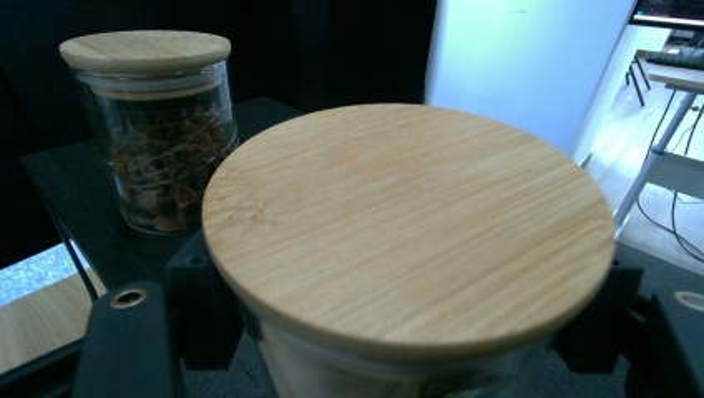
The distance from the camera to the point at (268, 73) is 140.2 cm.
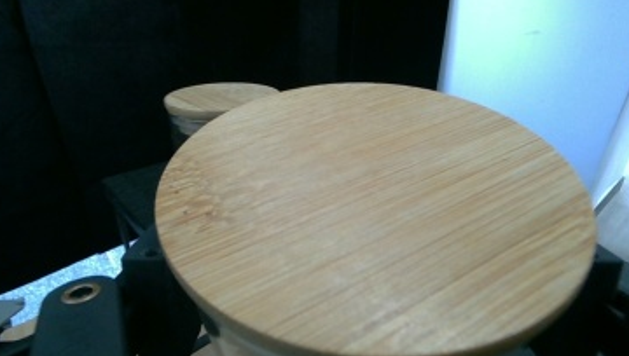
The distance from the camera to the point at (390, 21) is 147.6 cm.
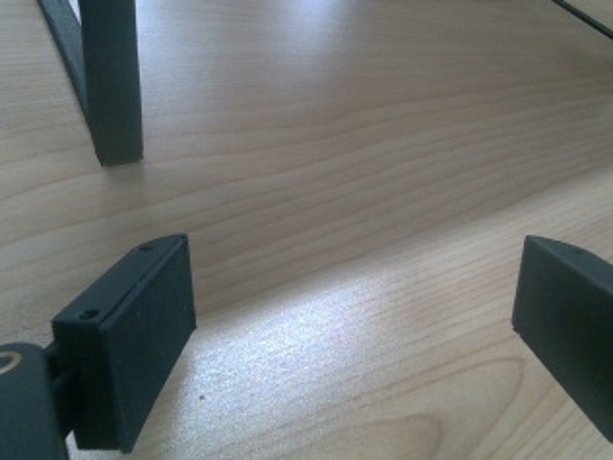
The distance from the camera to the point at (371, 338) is 12.7 cm.
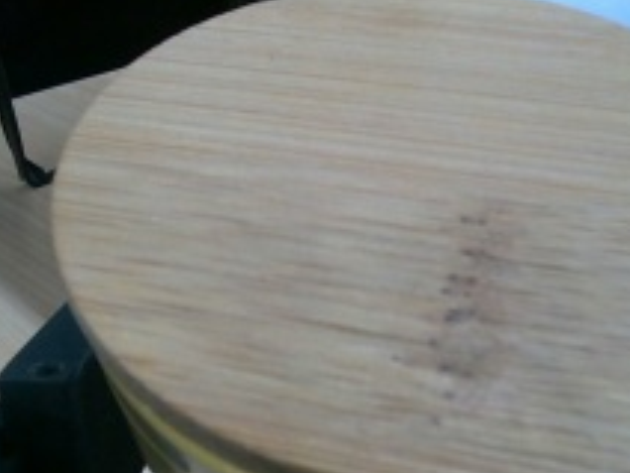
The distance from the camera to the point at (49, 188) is 44.1 cm.
